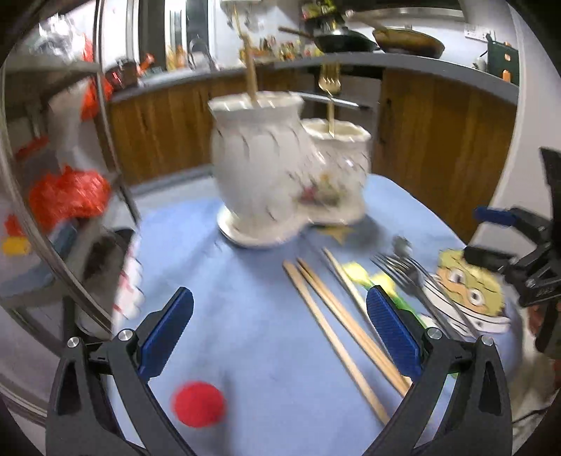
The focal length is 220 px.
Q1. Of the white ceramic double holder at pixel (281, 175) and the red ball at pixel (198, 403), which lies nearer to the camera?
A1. the red ball

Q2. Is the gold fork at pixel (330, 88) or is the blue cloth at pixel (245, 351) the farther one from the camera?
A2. the gold fork

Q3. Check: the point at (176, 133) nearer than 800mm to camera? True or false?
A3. false

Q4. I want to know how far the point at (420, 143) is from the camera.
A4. roughly 447mm

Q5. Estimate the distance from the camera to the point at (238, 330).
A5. roughly 159mm

